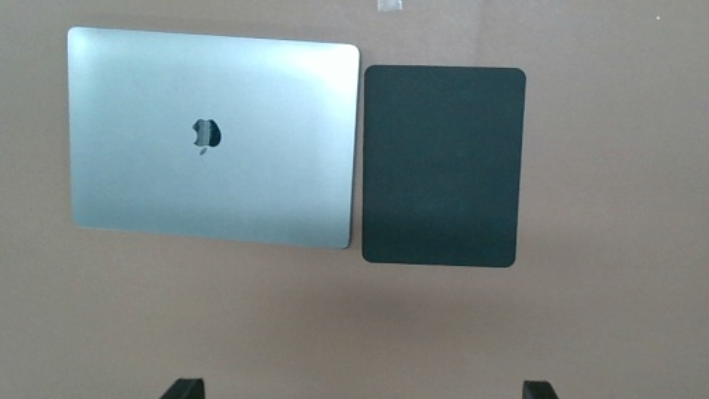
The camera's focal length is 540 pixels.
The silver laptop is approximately 0.21 meters in width.
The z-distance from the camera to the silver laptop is 0.56 meters.
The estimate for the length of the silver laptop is 0.30 meters.
